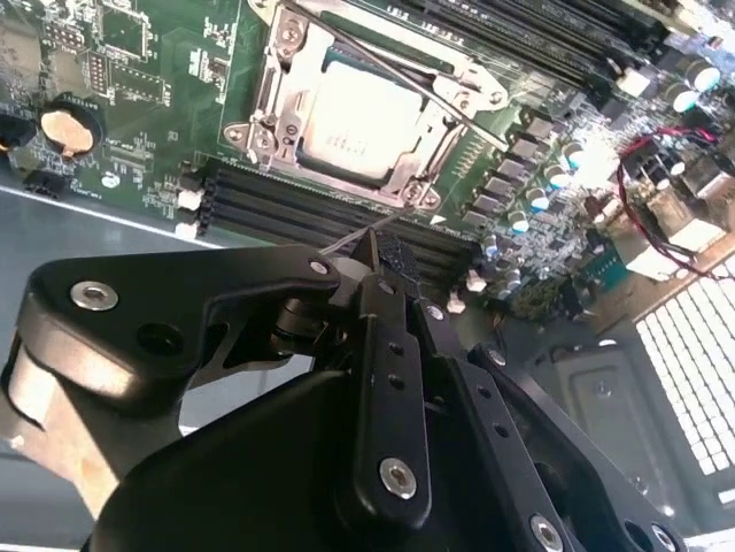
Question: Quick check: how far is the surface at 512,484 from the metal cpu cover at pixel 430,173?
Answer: 154mm

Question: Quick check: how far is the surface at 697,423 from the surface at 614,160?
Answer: 117mm

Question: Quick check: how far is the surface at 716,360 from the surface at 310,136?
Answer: 192mm

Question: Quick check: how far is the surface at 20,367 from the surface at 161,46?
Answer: 143mm

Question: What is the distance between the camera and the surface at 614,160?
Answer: 200mm, roughly.

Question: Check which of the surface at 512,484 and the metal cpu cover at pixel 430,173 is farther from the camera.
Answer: I think the metal cpu cover at pixel 430,173.

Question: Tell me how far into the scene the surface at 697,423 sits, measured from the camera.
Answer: About 188mm.

